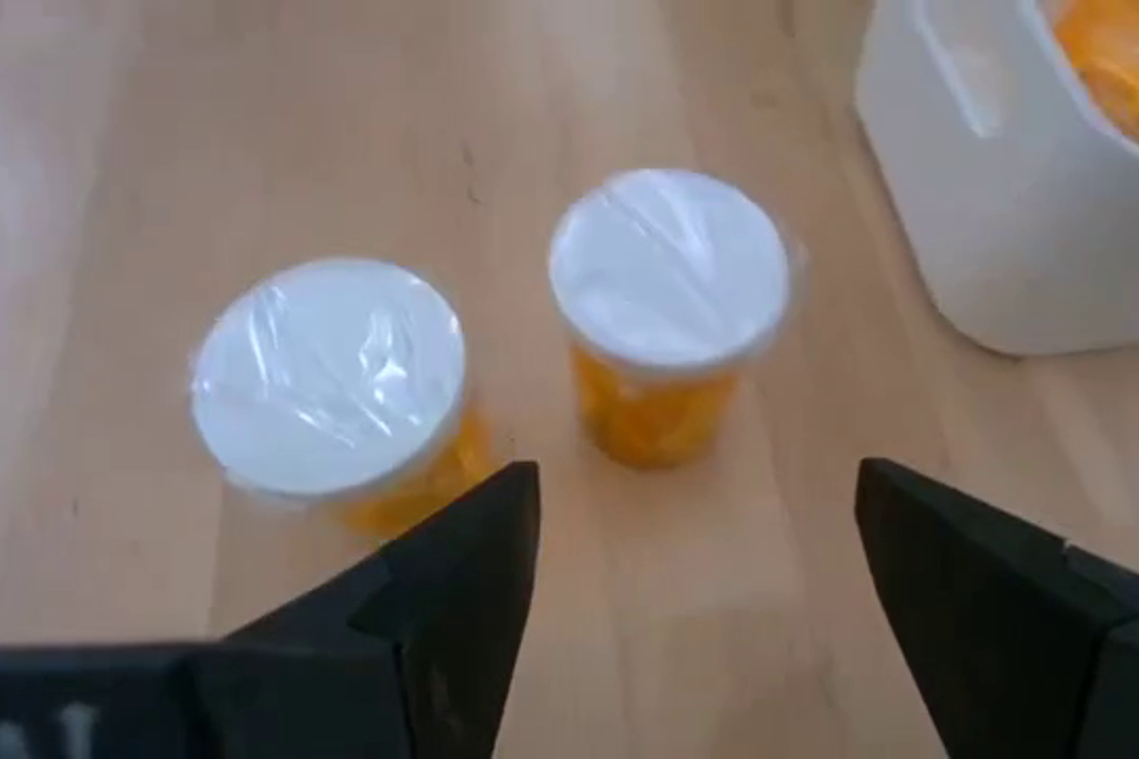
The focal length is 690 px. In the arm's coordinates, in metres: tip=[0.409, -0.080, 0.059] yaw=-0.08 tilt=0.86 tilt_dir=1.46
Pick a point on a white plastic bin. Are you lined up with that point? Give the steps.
White plastic bin: pixel (1087, 249)
Going straight down, the gripper lands at: (687, 585)
Error right in the picture ≈ 0.087 m
Error up in the picture ≈ 0.062 m
Picture right, in the arm's axes = (cos(yaw), sin(yaw)) = (cos(-0.08), sin(-0.08)) = (0.997, -0.080)
Picture up, in the arm's axes = (-sin(yaw), cos(yaw)) = (0.080, 0.997)
Move = error right × picture right + error up × picture up = 0.087 × (0.997, -0.080) + 0.062 × (0.080, 0.997) = (0.092, 0.055) m
Target = tip + move = (0.409, -0.080) + (0.092, 0.055) = (0.501, -0.025) m
Length of the move = √(0.092² + 0.055²) = 0.107 m
Lined up (within 0.02 m)? 0.107 ≥ 0.02, so no
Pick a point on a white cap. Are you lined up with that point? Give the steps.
White cap: pixel (327, 382)
Going straight down, the gripper lands at: (687, 585)
Error right in the picture ≈ -0.065 m
Error up in the picture ≈ 0.018 m
Picture right, in the arm's axes = (cos(yaw), sin(yaw)) = (cos(-0.08), sin(-0.08)) = (0.997, -0.080)
Picture up, in the arm's axes = (-sin(yaw), cos(yaw)) = (0.080, 0.997)
Move = error right × picture right + error up × picture up = -0.065 × (0.997, -0.080) + 0.018 × (0.080, 0.997) = (-0.063, 0.023) m
Target = tip + move = (0.409, -0.080) + (-0.063, 0.023) = (0.346, -0.057) m
Length of the move = √((-0.063)² + 0.023²) = 0.067 m
Lined up (within 0.02 m)? 0.067 ≥ 0.02, so no
